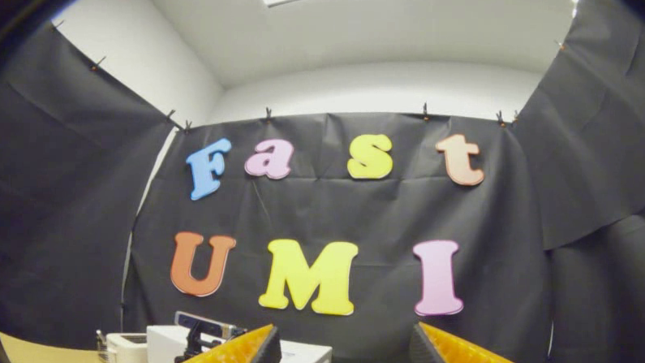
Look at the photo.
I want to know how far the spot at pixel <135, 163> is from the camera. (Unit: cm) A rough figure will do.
121 cm
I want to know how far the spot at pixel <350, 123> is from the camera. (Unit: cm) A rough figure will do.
124 cm
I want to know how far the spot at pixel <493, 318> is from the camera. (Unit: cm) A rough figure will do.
61 cm
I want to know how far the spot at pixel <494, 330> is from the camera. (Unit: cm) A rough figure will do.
58 cm
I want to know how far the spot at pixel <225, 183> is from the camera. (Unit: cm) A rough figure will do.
117 cm
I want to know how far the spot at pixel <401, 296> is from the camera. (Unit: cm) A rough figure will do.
75 cm
